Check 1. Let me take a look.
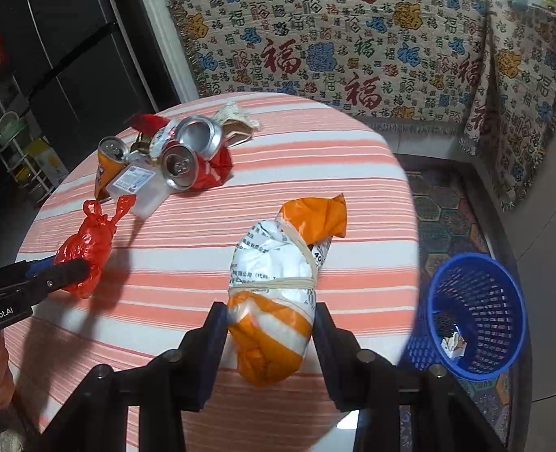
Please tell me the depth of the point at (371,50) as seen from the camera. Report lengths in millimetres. about 537 mm
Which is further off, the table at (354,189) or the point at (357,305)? the table at (354,189)
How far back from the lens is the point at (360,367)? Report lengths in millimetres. about 72 mm
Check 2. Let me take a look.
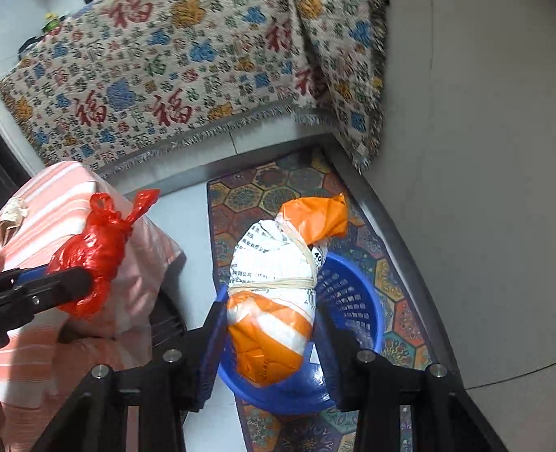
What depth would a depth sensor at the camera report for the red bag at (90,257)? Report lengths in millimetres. about 111 mm
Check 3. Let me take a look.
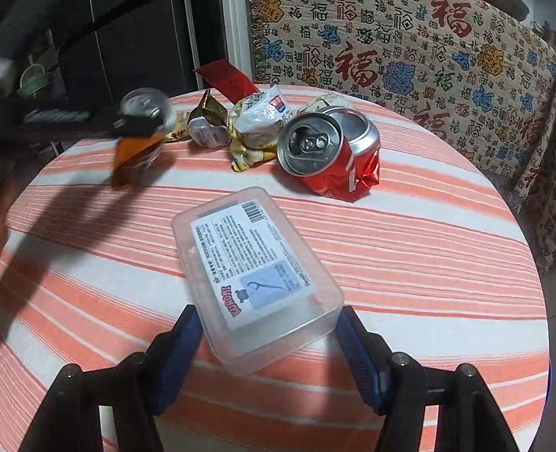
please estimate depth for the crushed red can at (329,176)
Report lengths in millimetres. about 166 mm
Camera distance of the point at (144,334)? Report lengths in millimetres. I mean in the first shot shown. about 169 mm
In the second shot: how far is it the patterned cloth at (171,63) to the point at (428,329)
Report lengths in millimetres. about 917 mm
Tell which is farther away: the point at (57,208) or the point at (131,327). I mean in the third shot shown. the point at (57,208)
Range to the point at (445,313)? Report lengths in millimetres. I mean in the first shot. about 494 mm
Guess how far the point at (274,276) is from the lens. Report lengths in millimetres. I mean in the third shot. about 101 mm
